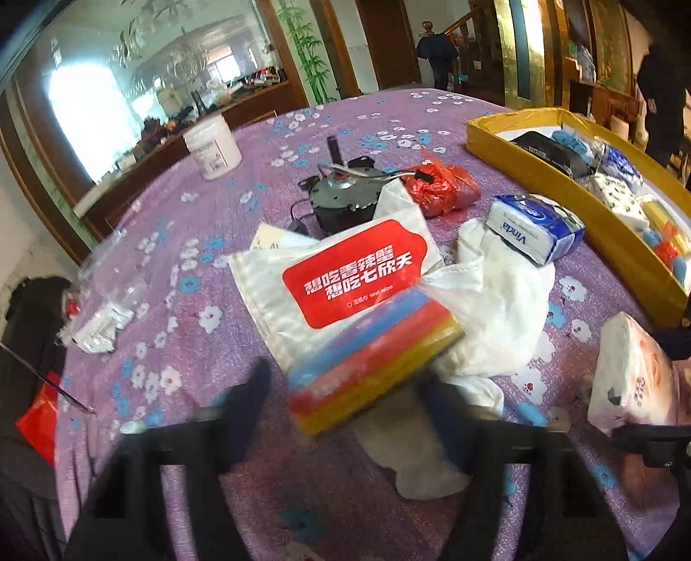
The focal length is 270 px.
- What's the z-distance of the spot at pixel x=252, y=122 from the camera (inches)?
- around 36.1 inches
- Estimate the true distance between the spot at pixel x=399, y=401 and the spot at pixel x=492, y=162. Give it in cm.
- around 26.4 centimeters
